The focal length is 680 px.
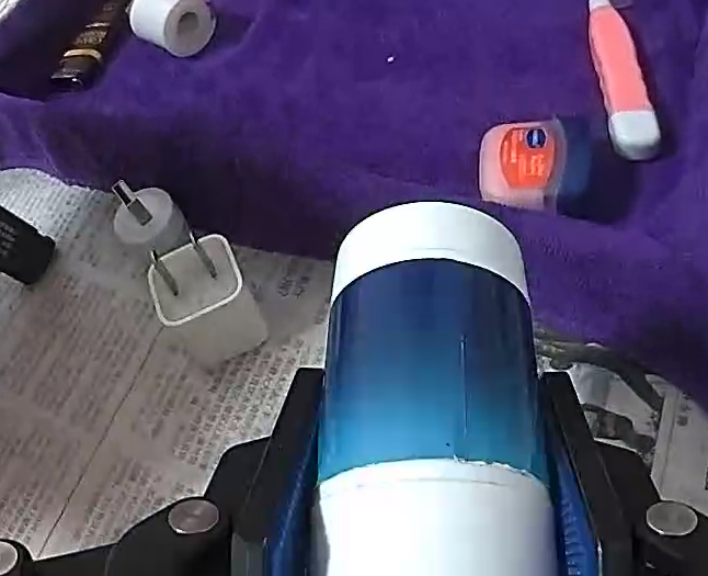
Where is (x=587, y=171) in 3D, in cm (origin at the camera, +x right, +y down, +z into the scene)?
(7.0, -3.4, 19.1)

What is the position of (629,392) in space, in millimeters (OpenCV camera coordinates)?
(76, 30, 176)

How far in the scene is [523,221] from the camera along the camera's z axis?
0.169 meters

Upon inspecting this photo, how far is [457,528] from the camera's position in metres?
0.085

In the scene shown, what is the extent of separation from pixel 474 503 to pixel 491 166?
0.134 meters

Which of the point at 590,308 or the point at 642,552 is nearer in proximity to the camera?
the point at 642,552

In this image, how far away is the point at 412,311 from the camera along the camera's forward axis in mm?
101

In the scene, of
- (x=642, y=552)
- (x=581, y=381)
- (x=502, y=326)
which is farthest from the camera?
(x=581, y=381)

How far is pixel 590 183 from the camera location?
0.190m

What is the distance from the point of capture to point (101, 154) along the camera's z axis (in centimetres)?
23.4

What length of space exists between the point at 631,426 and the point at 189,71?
23.1 centimetres

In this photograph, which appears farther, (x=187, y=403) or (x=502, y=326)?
(x=187, y=403)

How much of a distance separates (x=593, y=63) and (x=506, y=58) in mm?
35

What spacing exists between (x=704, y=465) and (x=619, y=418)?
0.090ft

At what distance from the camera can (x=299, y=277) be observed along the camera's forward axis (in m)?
0.220

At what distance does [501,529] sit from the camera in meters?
0.085

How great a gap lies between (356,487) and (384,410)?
0.038 ft

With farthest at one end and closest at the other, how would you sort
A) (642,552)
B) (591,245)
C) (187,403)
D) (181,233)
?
1. (181,233)
2. (187,403)
3. (591,245)
4. (642,552)

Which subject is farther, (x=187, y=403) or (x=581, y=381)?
(x=187, y=403)

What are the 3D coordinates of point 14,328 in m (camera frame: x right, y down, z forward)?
(-0.129, 0.018, 0.233)

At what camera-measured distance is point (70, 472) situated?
0.196 meters

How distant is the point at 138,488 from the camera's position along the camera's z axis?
0.623 feet

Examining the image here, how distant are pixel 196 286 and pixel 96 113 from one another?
0.087 m
